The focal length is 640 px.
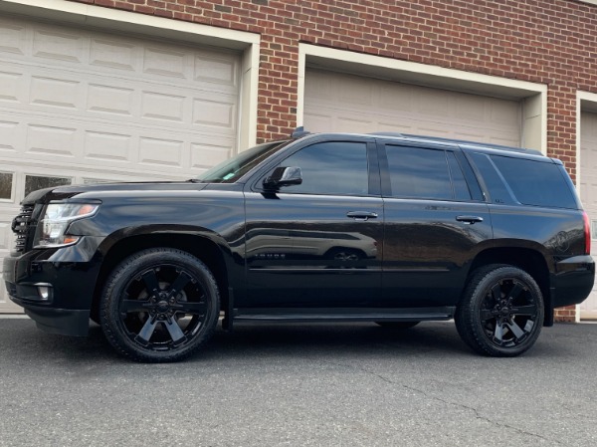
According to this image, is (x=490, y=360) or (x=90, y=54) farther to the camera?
(x=90, y=54)

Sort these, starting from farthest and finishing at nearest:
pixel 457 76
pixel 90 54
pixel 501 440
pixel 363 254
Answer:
pixel 457 76, pixel 90 54, pixel 363 254, pixel 501 440

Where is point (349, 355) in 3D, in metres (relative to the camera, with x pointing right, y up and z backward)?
(0.42, -1.09, -5.28)

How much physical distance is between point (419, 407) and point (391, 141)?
8.40 ft

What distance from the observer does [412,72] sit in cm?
907

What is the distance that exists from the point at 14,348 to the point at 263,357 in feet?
6.39

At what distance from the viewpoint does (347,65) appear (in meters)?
8.83

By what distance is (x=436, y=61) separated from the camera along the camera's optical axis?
362 inches

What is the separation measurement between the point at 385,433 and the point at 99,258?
235 centimetres

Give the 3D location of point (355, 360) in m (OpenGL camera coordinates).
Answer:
(0.45, -1.08, -5.06)

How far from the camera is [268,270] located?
486 centimetres

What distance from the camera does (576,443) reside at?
3191 millimetres

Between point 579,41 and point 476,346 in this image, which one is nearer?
point 476,346

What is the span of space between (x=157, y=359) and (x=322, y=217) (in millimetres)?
1625

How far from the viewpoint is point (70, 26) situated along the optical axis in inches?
301

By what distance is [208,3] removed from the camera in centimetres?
794

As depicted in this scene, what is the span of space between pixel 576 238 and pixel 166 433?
14.3 ft

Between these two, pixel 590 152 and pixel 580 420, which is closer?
pixel 580 420

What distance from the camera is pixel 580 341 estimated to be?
7.01 meters

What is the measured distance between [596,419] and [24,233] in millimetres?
4013

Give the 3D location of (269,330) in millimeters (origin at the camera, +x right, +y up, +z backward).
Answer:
(-306, -1111, -6691)

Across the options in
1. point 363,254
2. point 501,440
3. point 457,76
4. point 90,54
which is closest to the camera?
point 501,440

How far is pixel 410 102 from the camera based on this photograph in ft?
31.0
